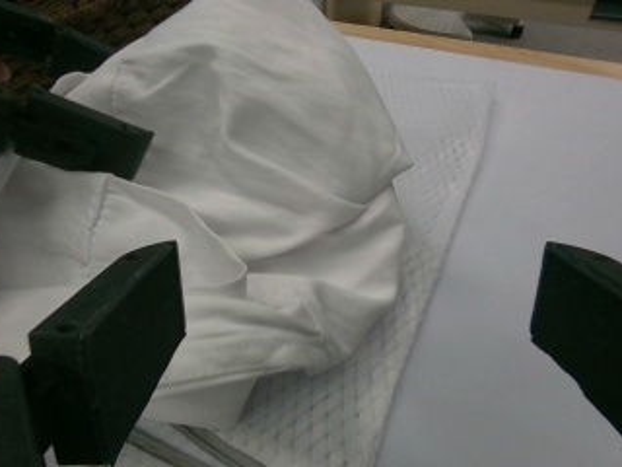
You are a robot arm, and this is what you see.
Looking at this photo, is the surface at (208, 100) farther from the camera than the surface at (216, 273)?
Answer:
yes
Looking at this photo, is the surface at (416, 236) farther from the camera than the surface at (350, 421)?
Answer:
yes
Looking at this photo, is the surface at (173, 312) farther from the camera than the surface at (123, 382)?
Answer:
yes
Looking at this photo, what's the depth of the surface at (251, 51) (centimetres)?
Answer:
17
